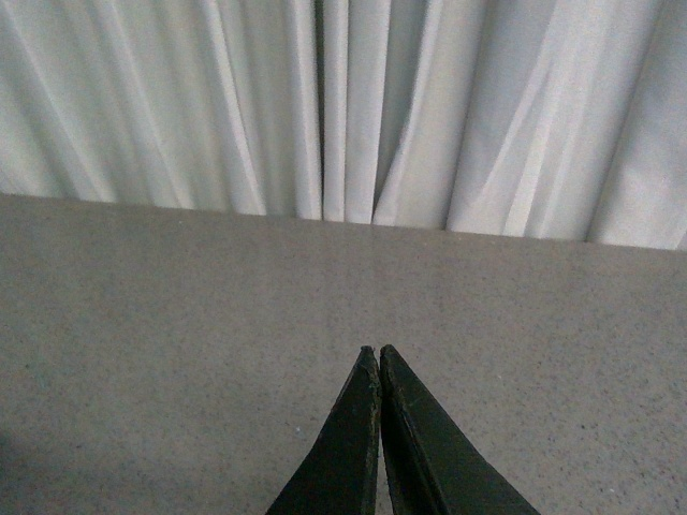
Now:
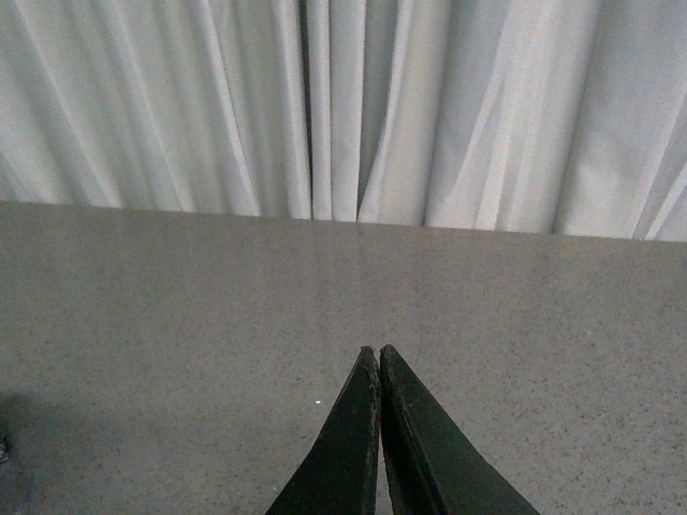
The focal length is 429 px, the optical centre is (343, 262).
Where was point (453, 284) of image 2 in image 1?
[483, 302]
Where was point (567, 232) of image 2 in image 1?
[604, 241]
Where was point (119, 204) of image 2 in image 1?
[112, 199]
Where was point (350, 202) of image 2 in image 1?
[365, 202]
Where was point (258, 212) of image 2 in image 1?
[263, 211]
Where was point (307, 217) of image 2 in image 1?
[317, 217]
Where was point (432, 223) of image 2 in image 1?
[455, 227]
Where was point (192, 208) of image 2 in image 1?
[191, 205]
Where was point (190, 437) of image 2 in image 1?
[192, 491]
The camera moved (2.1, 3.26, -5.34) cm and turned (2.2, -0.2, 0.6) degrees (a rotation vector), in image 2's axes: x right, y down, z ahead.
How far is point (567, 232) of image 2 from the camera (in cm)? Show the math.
Same point in image 1: (604, 241)
Lens distortion: small
Corrected for the turn = (604, 241) rotated by (-2.2, 0.2, -0.6) degrees = (606, 255)
Parallax in x = 606 - 567 = 39 px
Pixels from centre = 606 - 343 = 263 px
Depth = (focal length * move right - pixels from centre * move ahead) / parallax = (429 * 2.1 - 263 * (-5.34)) / 39 = (900.9 - (-1404.42)) / 39 = 2305.32 / 39 = 59.1 cm
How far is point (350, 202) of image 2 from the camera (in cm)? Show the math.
Same point in image 1: (365, 202)
Lens distortion: small
Corrected for the turn = (365, 202) rotated by (-2.2, 0.2, -0.6) degrees = (366, 218)
Parallax in x = 366 - 350 = 16 px
Pixels from centre = 366 - 343 = 23 px
Depth = (focal length * move right - pixels from centre * move ahead) / parallax = (429 * 2.1 - 23 * (-5.34)) / 16 = (900.9 - (-122.82)) / 16 = 1023.72 / 16 = 64.0 cm
